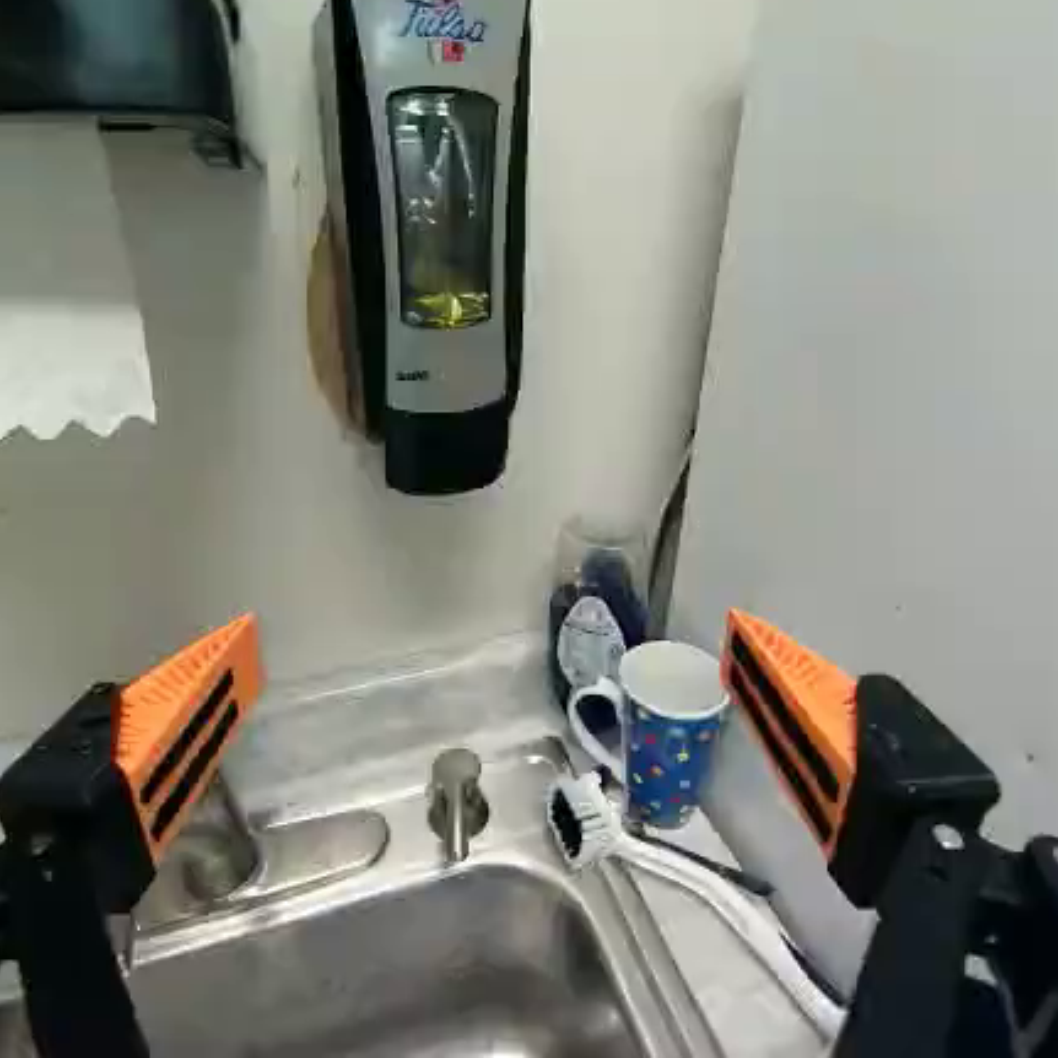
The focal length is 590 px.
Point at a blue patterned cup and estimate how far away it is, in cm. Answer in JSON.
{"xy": [668, 732], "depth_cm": 45.5}
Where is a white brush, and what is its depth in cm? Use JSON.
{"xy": [698, 887], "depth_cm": 45.0}
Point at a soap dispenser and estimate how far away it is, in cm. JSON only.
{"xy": [450, 224], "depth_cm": 33.2}
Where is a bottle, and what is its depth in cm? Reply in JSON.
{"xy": [597, 612], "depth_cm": 51.3}
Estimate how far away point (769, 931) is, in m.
0.417
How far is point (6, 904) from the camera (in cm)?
9.7
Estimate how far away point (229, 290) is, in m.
0.401
